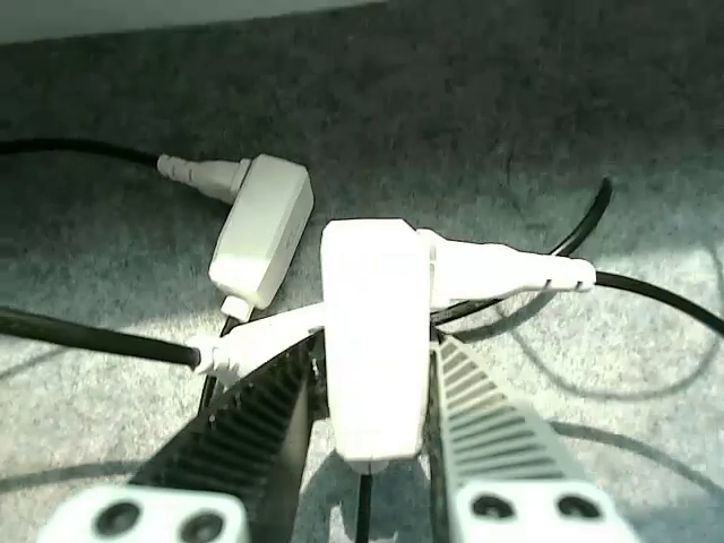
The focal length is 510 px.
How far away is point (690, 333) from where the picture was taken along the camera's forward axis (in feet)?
0.669

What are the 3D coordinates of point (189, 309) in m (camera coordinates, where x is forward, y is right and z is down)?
(0.203, -0.069, 0.014)

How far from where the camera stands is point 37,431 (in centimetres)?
18.7

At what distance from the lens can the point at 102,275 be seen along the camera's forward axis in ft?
0.677

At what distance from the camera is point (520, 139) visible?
0.229 metres

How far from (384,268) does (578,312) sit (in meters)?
0.128

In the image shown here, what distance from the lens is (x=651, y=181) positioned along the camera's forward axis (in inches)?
8.83

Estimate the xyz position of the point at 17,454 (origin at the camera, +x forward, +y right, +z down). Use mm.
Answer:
(184, -125, 65)

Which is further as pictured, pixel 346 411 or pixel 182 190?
pixel 182 190

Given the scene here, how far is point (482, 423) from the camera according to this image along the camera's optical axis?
0.095m

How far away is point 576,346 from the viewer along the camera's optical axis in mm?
201

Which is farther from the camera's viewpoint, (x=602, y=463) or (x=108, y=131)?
(x=108, y=131)

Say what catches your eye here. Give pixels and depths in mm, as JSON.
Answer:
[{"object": "white plug", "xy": [373, 284], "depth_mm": 109}]

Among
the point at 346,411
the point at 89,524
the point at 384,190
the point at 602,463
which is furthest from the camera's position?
the point at 384,190

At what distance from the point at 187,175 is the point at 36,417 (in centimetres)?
10.5

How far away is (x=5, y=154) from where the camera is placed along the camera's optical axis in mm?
222

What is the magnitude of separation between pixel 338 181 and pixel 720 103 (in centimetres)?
18.1

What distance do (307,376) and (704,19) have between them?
270 millimetres
